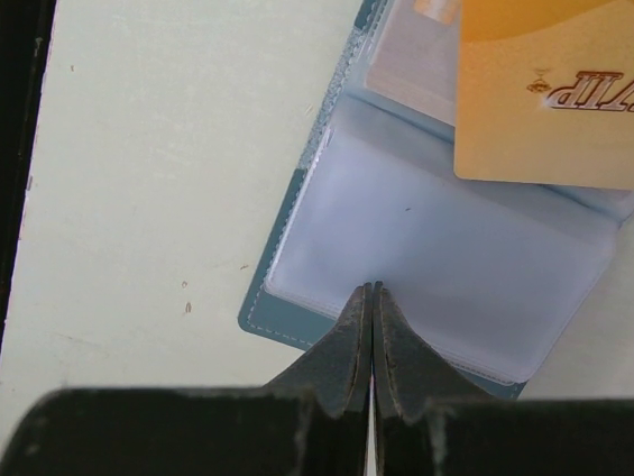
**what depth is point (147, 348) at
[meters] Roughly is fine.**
Point (147, 348) sits about 0.18 m away.

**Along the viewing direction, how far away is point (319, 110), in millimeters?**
I'd say 143 mm.

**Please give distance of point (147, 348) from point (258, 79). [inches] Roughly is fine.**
I get 4 in.

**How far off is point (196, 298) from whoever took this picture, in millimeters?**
It's about 168 mm away.

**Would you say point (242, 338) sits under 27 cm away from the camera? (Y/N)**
Y

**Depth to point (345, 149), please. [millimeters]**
Somewhere near 135 mm.

